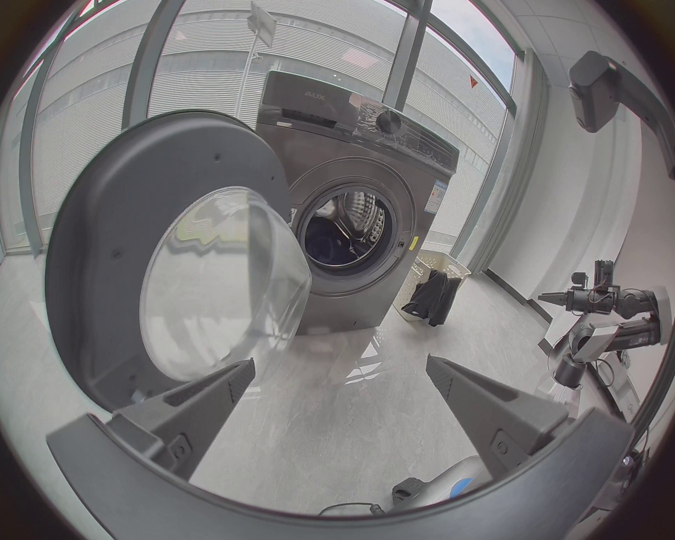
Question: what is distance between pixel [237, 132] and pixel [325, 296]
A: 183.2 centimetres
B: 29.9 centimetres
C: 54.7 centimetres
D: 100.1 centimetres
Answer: C

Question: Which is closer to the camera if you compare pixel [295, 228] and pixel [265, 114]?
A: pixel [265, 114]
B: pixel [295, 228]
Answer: A

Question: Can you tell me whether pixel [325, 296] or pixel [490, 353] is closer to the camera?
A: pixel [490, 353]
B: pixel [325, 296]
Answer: B

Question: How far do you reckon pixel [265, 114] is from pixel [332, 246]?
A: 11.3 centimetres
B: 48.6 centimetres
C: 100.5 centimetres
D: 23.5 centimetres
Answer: B

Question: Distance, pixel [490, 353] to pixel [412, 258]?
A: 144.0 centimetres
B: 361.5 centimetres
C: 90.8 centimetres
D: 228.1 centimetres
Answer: C

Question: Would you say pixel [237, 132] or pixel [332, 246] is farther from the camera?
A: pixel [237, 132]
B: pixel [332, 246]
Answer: B

